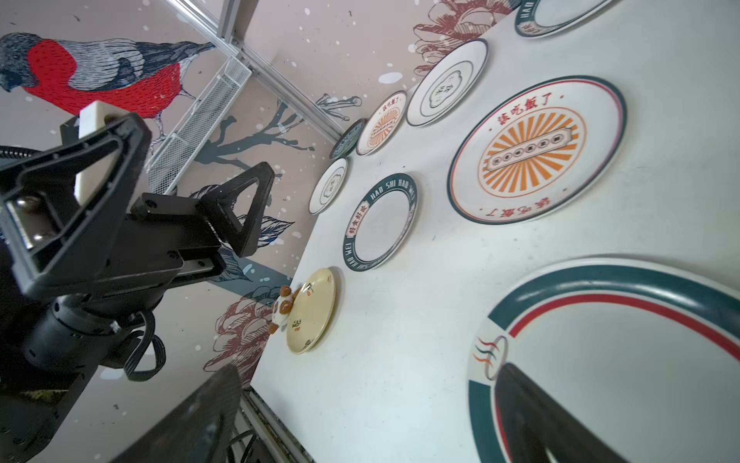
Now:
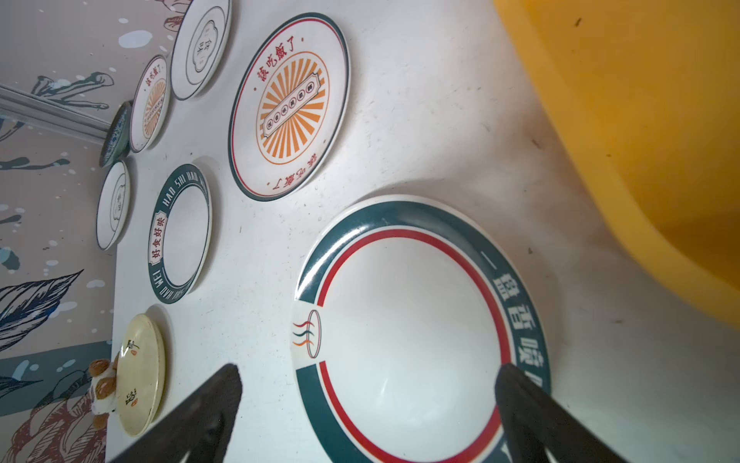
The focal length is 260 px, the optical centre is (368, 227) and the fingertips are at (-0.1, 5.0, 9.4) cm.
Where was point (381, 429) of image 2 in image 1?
out of view
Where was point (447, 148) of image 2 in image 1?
out of view
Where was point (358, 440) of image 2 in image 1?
out of view
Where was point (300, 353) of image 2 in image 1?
[477, 368]
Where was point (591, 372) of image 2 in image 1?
out of view
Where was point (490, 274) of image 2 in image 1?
out of view
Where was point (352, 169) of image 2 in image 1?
[590, 224]
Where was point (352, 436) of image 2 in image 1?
out of view
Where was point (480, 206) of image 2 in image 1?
out of view
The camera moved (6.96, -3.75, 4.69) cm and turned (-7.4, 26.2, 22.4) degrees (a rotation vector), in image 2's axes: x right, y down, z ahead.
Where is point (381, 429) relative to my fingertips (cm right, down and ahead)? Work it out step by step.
Match in image 1: out of view, so can't triangulate
Depth ≈ 18.2 cm
Right of the camera ≈ 0.9 cm
Down from the camera ≈ 13.3 cm
From the fingertips = (right, down, depth) - fingertips = (0.9, 13.3, 18.2) - (-0.1, 5.0, 9.4) = (1.0, 8.3, 8.8) cm
Is that point where the fingertips would close? no
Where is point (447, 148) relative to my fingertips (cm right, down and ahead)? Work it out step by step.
Match in image 1: out of view, so can't triangulate
Depth ≈ 18.1 cm
Right of the camera ≈ 5.5 cm
Down from the camera ≈ -5.2 cm
From the fingertips = (right, down, depth) - fingertips = (5.5, -5.2, 18.1) - (-0.1, 5.0, 9.4) = (5.6, -10.2, 8.7) cm
Is that point where the fingertips would close? no
